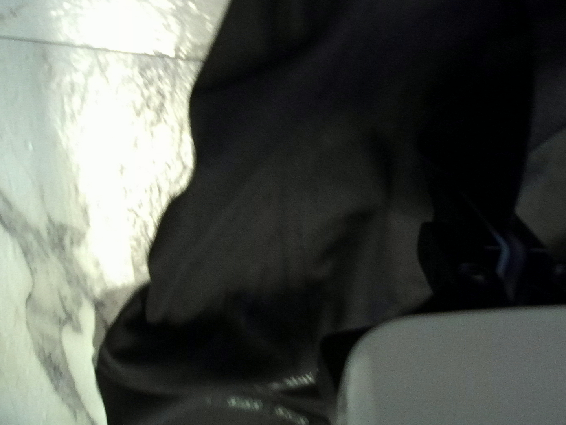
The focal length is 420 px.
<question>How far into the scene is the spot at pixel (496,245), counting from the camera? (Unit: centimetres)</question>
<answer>11.6cm</answer>
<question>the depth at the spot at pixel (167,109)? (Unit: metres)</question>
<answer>0.177m</answer>
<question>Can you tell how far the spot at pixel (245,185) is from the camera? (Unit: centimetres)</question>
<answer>18.7cm</answer>
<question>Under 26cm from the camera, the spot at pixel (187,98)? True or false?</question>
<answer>True</answer>
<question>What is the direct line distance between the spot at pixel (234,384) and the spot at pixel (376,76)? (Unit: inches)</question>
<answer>6.7in</answer>
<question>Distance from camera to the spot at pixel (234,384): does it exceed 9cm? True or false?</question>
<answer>True</answer>
